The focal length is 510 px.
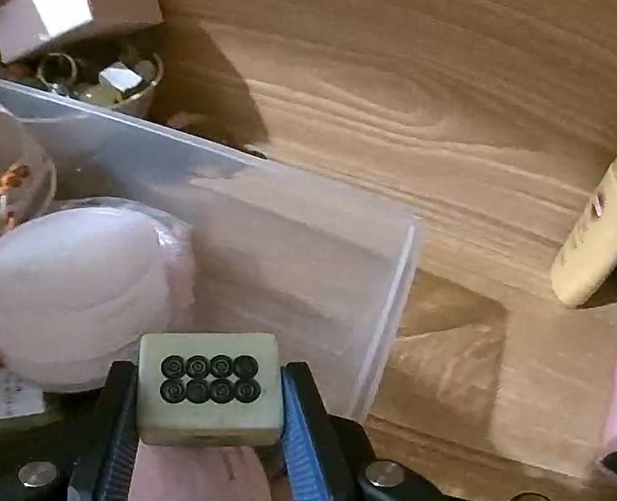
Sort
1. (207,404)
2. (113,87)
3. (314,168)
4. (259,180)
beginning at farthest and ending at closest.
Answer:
1. (314,168)
2. (113,87)
3. (259,180)
4. (207,404)

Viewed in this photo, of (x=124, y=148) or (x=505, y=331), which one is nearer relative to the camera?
(x=124, y=148)

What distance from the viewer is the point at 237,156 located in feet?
0.618

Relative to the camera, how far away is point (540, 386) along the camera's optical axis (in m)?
0.230

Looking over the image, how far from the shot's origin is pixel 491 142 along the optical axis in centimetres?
27.7

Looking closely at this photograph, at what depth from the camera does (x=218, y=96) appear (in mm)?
306

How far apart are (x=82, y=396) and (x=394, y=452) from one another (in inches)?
4.89

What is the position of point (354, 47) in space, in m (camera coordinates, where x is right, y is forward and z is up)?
(0.029, 0.266, 0.112)

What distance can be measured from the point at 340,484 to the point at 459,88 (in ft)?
0.786

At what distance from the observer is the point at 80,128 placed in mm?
204

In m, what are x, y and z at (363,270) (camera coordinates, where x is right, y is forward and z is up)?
(0.022, 0.203, -0.008)

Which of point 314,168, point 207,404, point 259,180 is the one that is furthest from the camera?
point 314,168

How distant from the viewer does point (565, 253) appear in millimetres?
269

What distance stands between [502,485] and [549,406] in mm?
53

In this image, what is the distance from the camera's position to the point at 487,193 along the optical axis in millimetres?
299

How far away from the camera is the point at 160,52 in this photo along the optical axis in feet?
0.965

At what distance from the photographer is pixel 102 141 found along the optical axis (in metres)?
0.205

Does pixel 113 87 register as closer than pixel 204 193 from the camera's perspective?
No

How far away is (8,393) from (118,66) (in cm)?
18.8

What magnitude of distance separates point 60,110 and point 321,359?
6.32 inches

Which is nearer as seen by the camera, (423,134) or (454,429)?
(454,429)

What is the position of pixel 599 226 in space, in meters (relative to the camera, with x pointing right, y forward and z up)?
(0.156, 0.237, 0.012)

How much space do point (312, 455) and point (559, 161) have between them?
25.2 centimetres
